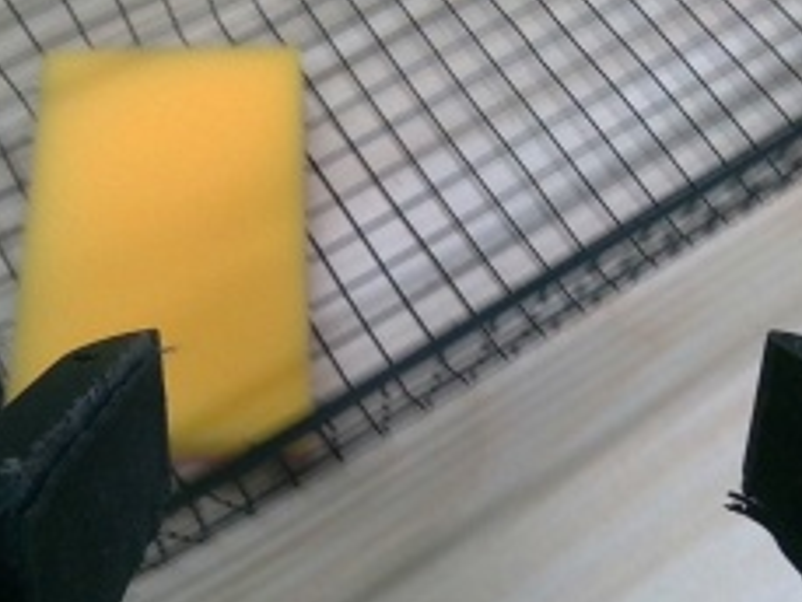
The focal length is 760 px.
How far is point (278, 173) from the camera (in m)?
0.19
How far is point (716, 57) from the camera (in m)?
0.24
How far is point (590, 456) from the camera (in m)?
0.20
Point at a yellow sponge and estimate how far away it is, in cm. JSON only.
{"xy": [166, 246], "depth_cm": 18.4}
